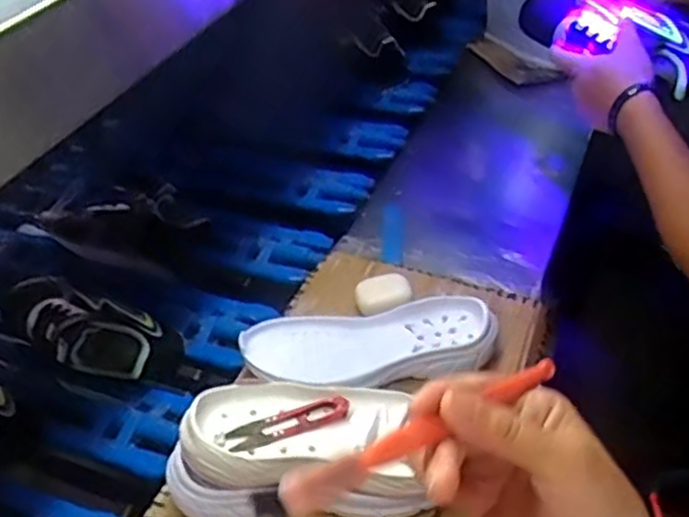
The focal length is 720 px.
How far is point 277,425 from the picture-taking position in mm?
563

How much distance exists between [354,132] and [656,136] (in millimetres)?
541

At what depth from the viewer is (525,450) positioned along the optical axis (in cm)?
27.9

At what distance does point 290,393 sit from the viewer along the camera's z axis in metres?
0.584

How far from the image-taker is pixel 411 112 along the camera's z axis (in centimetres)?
124.6

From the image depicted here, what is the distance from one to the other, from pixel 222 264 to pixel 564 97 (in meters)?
0.581

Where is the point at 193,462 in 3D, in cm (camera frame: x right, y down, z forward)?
(-11.2, 15.2, 53.4)

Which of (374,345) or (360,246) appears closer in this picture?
(374,345)

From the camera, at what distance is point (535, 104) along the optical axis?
1144 mm

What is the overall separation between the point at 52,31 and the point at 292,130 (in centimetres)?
48.8

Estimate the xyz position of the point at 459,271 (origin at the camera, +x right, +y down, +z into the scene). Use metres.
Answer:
(0.131, 0.015, 0.803)

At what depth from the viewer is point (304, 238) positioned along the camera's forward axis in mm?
937

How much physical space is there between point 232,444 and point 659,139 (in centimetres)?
48.1

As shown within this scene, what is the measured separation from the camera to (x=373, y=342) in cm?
69.9

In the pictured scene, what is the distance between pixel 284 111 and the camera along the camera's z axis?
51.09 inches

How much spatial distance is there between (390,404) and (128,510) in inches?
17.95

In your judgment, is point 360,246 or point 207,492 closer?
point 207,492

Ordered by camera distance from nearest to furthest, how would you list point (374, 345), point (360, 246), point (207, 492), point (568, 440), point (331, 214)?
point (568, 440) → point (207, 492) → point (374, 345) → point (360, 246) → point (331, 214)

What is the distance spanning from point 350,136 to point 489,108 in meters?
0.253

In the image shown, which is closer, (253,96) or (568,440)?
(568,440)

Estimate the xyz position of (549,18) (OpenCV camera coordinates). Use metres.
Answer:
(0.254, -0.295, 0.887)

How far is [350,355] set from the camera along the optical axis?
68.9cm

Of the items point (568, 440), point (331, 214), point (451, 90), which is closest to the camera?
point (568, 440)
